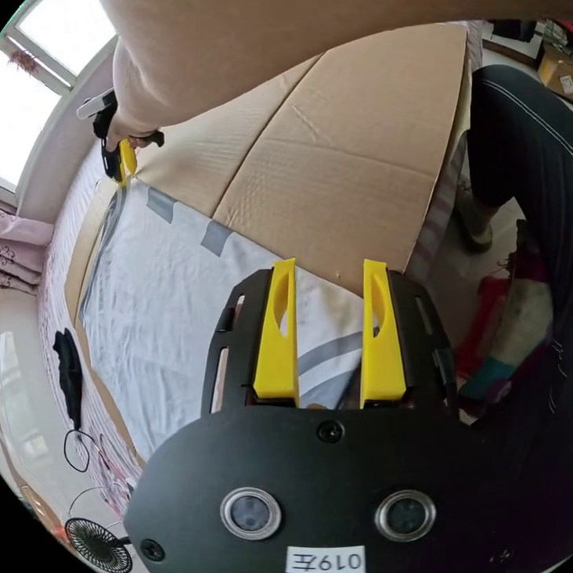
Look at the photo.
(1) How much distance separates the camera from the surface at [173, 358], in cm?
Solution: Approx. 29.6 centimeters
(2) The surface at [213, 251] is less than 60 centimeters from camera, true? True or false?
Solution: True
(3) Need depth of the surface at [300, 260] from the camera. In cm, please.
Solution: Approx. 23.4 centimeters
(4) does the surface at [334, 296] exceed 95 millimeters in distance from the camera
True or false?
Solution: True
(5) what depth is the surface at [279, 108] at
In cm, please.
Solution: Approx. 27.9 centimeters
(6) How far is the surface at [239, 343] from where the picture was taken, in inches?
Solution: Approx. 3.3 inches
